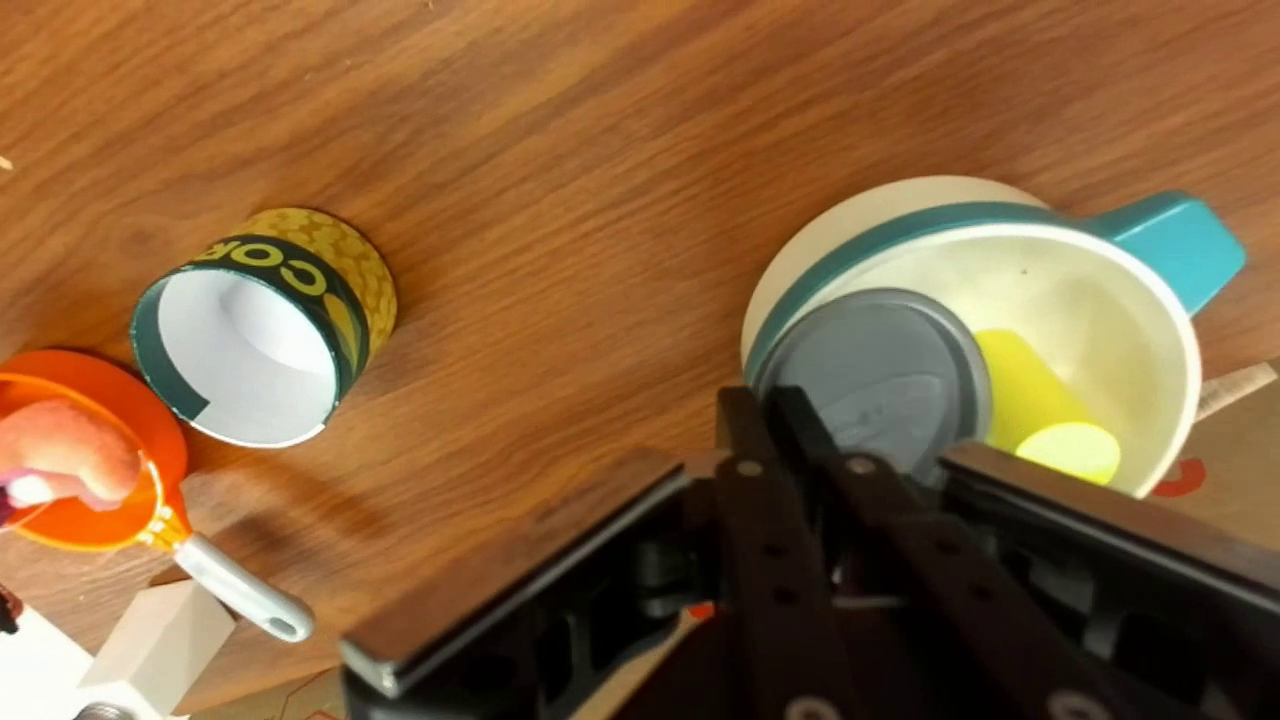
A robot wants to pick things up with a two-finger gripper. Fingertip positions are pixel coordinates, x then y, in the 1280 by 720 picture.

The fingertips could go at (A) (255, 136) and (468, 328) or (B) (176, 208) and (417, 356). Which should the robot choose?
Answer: B

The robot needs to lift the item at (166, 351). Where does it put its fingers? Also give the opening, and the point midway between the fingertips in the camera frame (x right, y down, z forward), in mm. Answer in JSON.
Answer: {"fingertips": [[173, 226], [379, 404]], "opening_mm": 86, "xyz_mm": [-122, -14, 251]}

